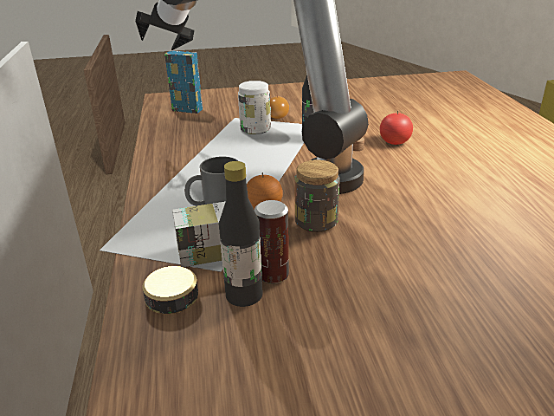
The distance of the spot at pixel (260, 180) from the jar at (254, 107) is about 39.7 cm.
When the bottle at (240, 240) and the box at (183, 81) are compared by camera distance, the farther is the box.
The direct distance between the spot at pixel (352, 165) and the spot at pixel (350, 107) works out to 13.9 cm.
